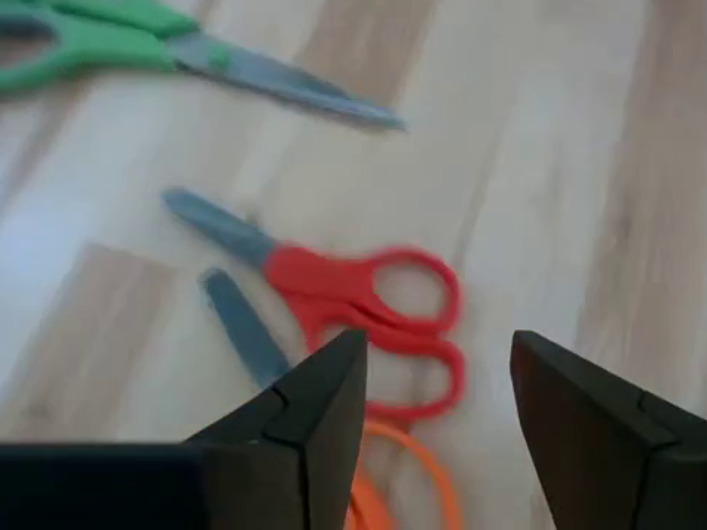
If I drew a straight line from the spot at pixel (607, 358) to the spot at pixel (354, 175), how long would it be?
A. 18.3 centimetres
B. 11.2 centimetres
B
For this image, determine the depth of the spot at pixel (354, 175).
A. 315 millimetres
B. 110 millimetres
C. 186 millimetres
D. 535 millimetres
C
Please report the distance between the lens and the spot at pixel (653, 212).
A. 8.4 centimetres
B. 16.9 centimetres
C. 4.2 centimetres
B
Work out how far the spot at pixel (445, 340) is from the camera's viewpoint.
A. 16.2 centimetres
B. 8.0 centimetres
A
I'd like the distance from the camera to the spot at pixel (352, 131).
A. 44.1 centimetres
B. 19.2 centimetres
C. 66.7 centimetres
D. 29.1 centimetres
B
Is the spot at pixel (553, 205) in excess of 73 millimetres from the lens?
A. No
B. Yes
B
